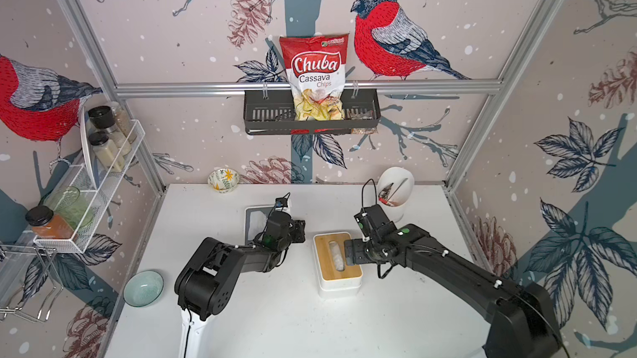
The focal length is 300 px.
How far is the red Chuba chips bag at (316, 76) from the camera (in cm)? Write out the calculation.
Opposite edges: (287, 76), (345, 76)
Actual span: about 16.1 cm
Apparent span = 345 - 287 = 58 px
Depth = focal length * actual span / apparent span = 300 * 16.1 / 58 = 83.3 cm
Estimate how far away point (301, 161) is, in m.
1.213
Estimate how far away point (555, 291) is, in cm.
79.4
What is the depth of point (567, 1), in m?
0.740
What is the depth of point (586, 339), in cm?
71.5
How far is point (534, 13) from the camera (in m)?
0.802
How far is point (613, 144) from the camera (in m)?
0.641
